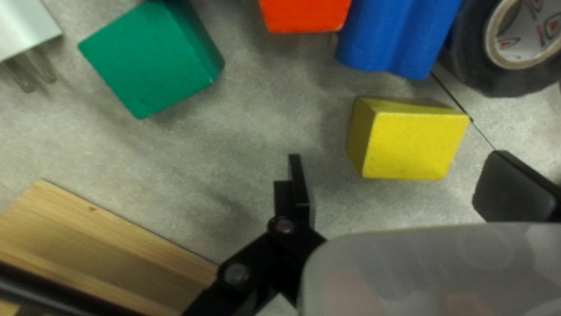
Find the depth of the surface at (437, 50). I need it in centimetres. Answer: 11.1cm
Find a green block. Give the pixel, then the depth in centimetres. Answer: (149, 58), 12.0cm
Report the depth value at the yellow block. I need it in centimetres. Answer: 13.7cm
